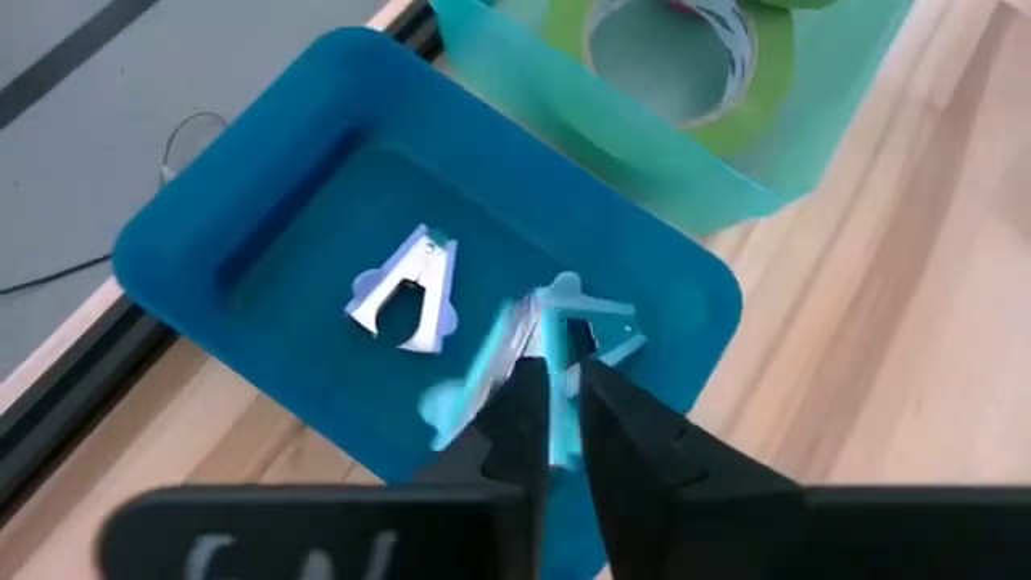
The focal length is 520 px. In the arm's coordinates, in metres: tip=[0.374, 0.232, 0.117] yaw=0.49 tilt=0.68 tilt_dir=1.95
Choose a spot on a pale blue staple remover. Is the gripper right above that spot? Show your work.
Pale blue staple remover: pixel (548, 331)
Going straight down, the gripper lands at: (519, 430)
Error right in the image ~ 0.003 m
Error up in the image ~ 0.025 m
Image right, in the arm's axes = (cos(yaw), sin(yaw)) = (cos(0.49), sin(0.49)) = (0.882, 0.471)
Image up, in the arm's axes = (-sin(yaw), cos(yaw)) = (-0.471, 0.882)
Move = error right * image right + error up * image up = 0.003 * (0.882, 0.471) + 0.025 * (-0.471, 0.882) = (-0.009, 0.023) m
Target = tip + move = (0.374, 0.232) + (-0.009, 0.023) = (0.365, 0.255) m
Length of the move = sqrt((-0.009)**2 + 0.023**2) = 0.025 m
Lined up (within 0.02 m)? 0.025 >= 0.02, so no
